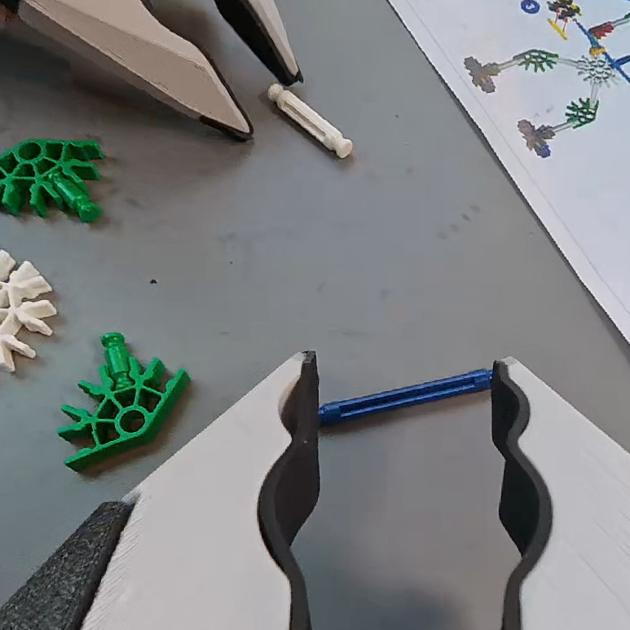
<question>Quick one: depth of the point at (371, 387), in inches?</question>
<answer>Around 7.3 inches.</answer>
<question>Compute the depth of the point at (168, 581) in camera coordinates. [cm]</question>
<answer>Estimated at 8.0 centimetres.</answer>
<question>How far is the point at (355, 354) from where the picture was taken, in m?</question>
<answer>Depth: 0.190 metres.</answer>
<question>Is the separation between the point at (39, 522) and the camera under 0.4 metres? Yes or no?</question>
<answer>yes</answer>
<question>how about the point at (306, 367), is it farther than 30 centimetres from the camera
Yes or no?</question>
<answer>no</answer>
